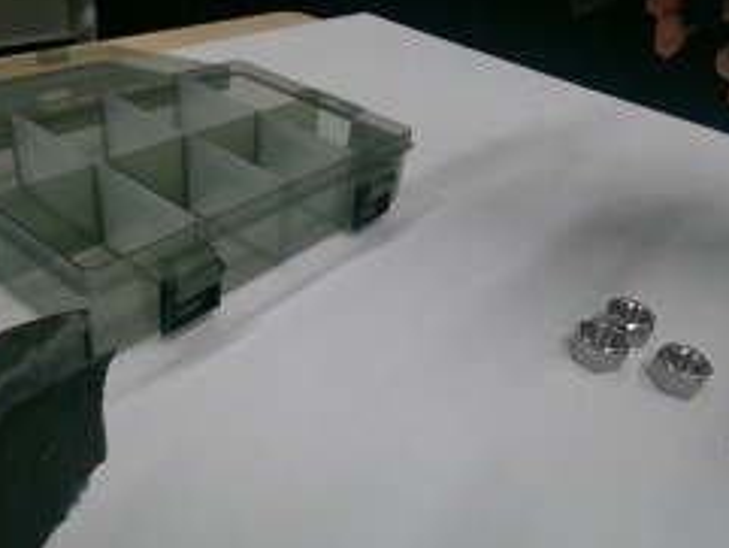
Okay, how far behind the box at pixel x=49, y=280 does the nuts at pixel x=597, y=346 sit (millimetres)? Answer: It's 37 millimetres farther away.
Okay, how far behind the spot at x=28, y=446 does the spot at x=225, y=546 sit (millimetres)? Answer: It's 118 millimetres farther away.
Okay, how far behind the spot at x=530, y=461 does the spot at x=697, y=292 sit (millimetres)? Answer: It's 110 millimetres farther away.
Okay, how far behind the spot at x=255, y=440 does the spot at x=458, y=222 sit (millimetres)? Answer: It's 140 millimetres farther away.
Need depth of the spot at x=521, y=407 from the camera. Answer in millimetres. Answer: Around 251 millimetres.
